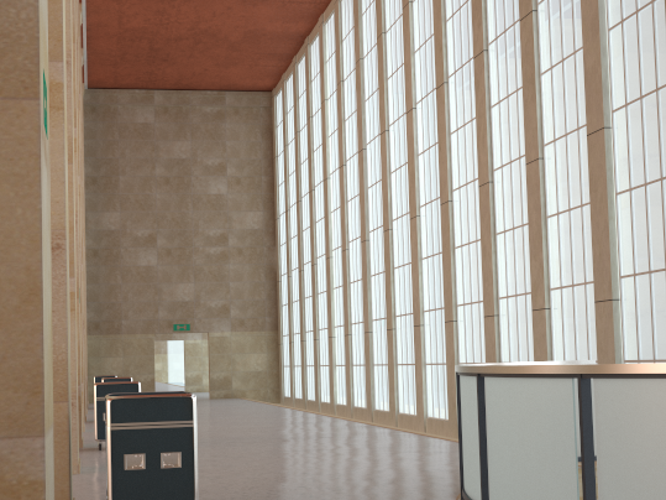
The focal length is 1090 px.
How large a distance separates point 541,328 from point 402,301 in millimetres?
12150

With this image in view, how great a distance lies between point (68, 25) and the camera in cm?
2000

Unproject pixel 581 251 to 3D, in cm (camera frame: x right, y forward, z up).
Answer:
(537, 2389, -5)

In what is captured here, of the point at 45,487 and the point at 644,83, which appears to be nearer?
the point at 45,487

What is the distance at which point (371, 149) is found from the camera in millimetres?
41397

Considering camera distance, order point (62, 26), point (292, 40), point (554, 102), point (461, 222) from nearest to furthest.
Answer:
point (62, 26), point (554, 102), point (461, 222), point (292, 40)

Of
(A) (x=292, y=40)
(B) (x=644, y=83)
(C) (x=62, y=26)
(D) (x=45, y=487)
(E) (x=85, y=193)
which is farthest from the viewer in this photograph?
(E) (x=85, y=193)

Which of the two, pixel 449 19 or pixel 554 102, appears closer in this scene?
pixel 554 102

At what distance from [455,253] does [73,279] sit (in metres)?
14.9

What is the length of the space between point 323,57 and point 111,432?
125ft

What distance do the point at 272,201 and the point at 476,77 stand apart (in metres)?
33.2

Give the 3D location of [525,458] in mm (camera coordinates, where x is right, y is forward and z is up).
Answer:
(1880, 10677, -2035)

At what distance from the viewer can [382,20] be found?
39.3 metres

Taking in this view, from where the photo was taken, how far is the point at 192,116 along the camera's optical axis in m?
61.7

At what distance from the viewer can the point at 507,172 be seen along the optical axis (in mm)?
28071

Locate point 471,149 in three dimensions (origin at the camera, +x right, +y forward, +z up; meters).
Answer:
(3.84, 30.67, 2.79)

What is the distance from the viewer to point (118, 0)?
1825 inches

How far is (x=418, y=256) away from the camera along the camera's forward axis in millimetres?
35144

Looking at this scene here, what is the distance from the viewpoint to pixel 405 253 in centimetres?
3701

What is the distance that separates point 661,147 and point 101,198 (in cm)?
4380

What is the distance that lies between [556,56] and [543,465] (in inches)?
647

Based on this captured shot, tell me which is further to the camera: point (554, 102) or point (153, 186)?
point (153, 186)

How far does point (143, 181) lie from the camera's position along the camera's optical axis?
199 feet
